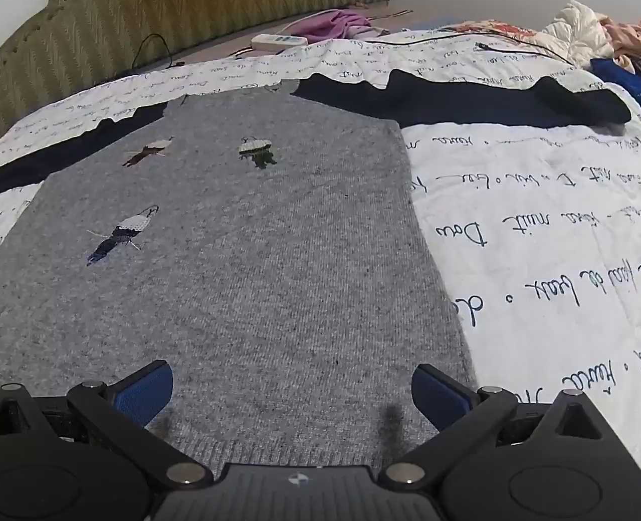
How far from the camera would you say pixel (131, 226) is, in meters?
0.288 meters.
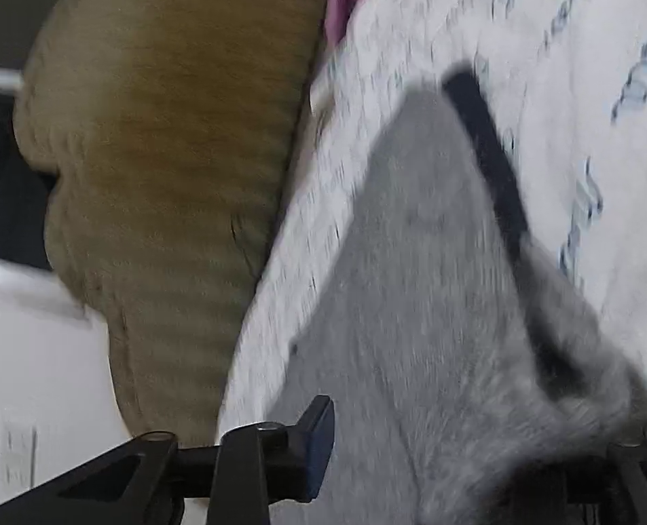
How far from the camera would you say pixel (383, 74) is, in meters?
0.400 meters.
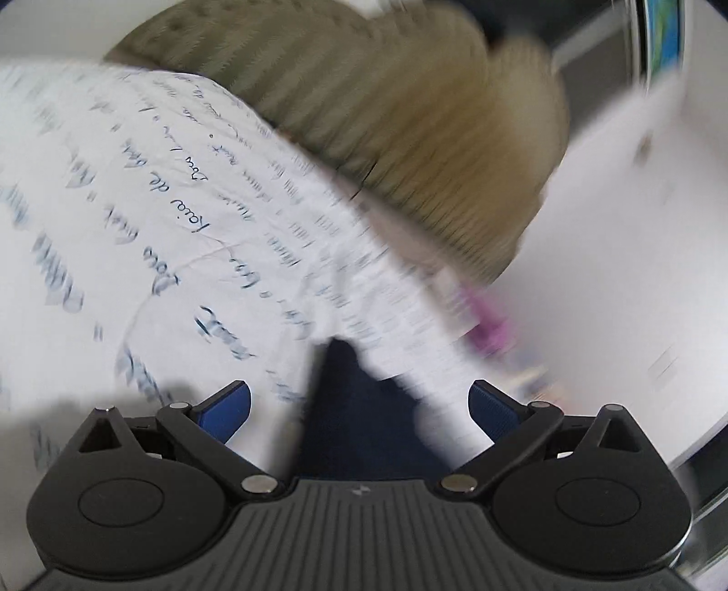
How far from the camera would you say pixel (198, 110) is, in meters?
0.329 meters.
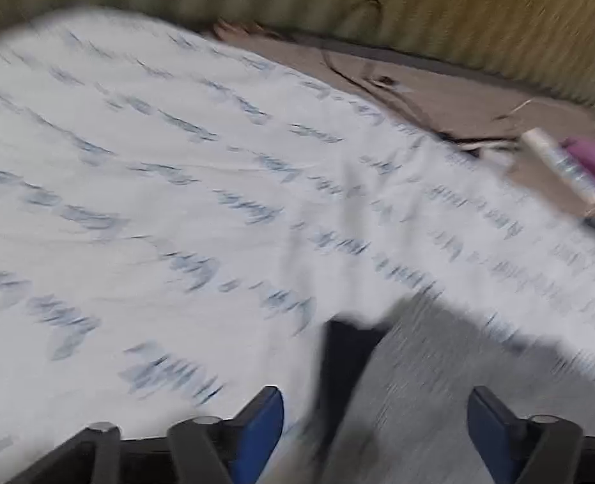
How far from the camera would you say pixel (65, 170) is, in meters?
0.280 meters.
